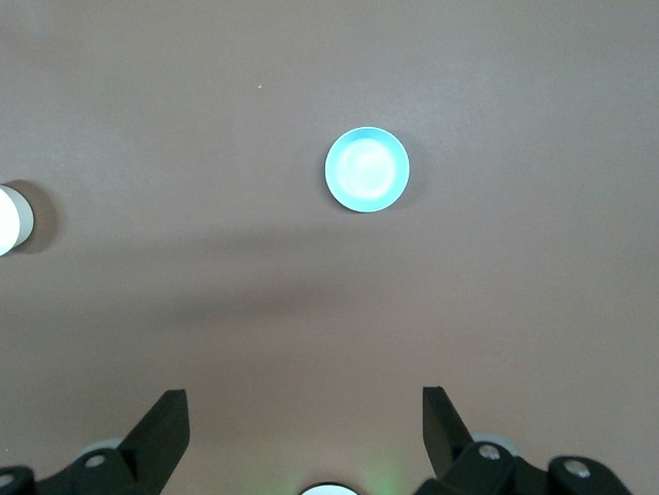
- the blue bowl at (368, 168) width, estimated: 12.5 cm
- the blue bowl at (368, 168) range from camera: 60.6 cm
